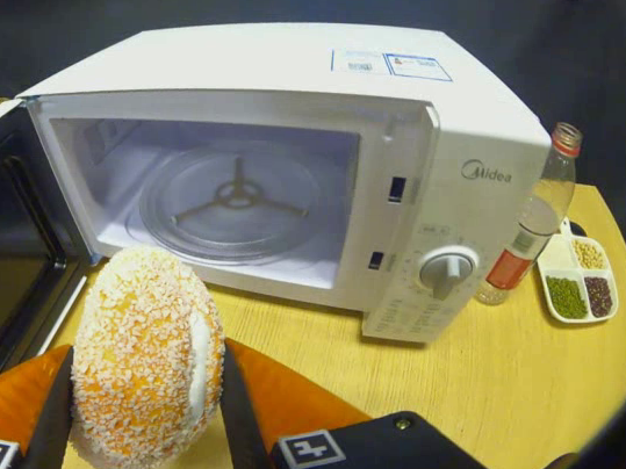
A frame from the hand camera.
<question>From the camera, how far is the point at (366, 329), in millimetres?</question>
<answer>Close to 338 mm.</answer>
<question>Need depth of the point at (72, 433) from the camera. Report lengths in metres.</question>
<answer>Roughly 0.096 m.</answer>
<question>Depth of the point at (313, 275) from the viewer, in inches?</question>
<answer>It's 13.6 in away.</answer>
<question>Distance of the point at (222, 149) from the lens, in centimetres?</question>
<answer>49.3 cm or so.</answer>
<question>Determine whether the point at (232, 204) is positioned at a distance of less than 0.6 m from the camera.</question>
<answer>Yes.</answer>
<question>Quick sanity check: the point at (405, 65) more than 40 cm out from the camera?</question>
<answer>No.</answer>
